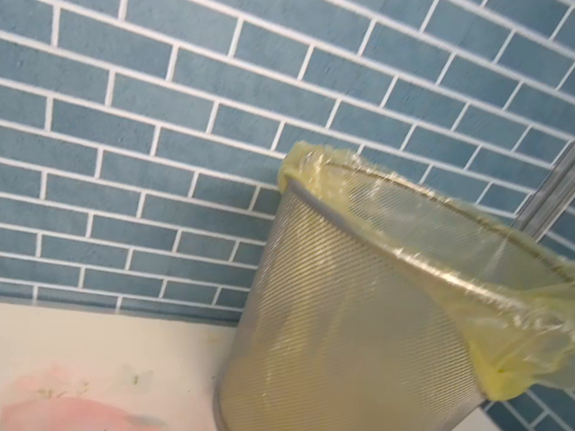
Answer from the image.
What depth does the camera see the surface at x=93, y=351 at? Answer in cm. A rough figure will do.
About 44 cm
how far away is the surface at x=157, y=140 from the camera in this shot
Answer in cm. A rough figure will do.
About 47 cm
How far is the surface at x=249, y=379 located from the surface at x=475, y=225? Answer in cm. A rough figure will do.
About 29 cm
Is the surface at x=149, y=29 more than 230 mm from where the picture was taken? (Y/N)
Y
